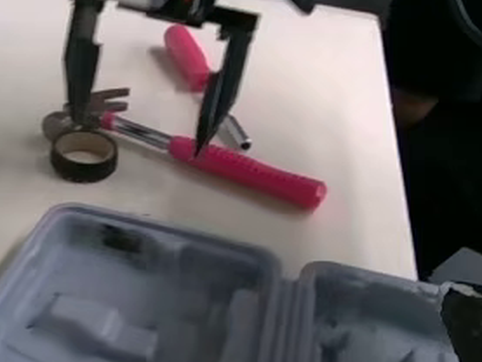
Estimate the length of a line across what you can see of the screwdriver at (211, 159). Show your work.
Real size ~ 14.7 cm
Edge pixels: (102, 121), (322, 198)
Size in pixels = sqrt((322 - 102)**2 + (198 - 121)**2) = 233 px
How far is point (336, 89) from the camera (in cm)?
53.5
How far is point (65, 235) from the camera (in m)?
0.335
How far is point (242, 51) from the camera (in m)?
0.364
